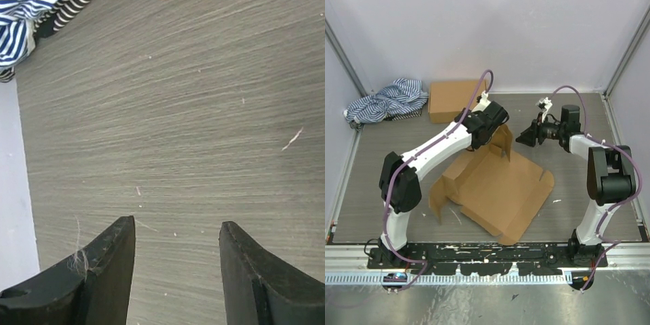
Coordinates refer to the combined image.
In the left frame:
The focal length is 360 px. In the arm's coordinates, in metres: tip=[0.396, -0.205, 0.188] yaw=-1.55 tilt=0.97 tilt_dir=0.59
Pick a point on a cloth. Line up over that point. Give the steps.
Cloth: at (4, 0)
Where the gripper would land: (309, 184)
Offset right in the picture ≈ -0.308 m
Offset up in the picture ≈ 0.182 m
Picture right, in the arm's axes = (cos(yaw), sin(yaw)) = (cos(-1.55), sin(-1.55)) = (0.021, -1.000)
Picture up, in the arm's axes = (-sin(yaw), cos(yaw)) = (1.000, 0.021)
Move = offset right * picture right + offset up * picture up = -0.308 * (0.021, -1.000) + 0.182 * (1.000, 0.021) = (0.176, 0.312) m
Goal = tip + move = (0.396, -0.205) + (0.176, 0.312) = (0.572, 0.107) m
Distance to move = sqrt(0.176^2 + 0.312^2) = 0.358 m
Lined up before the move (within 0.02 m)? 0.358 >= 0.02, so no
